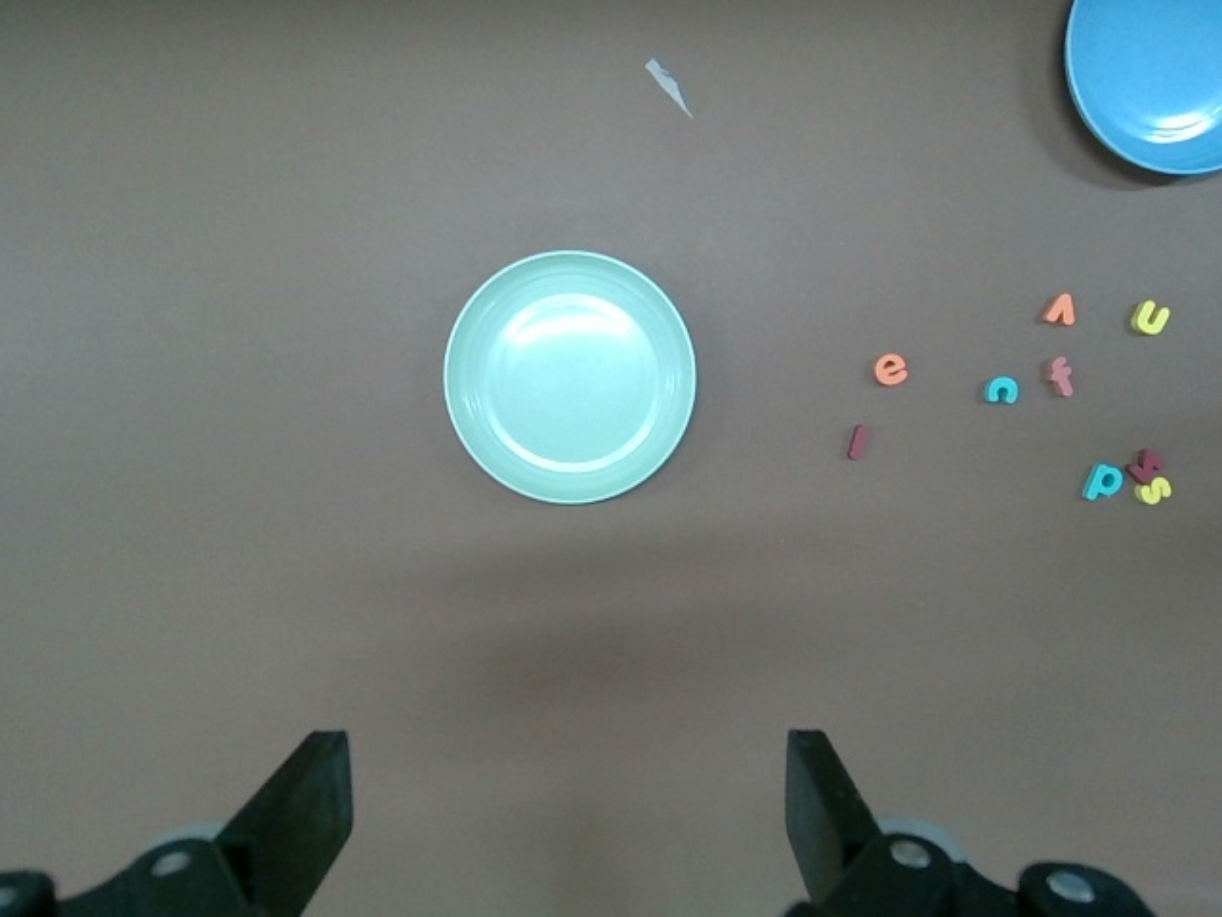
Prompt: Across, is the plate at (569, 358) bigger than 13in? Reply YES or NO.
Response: NO

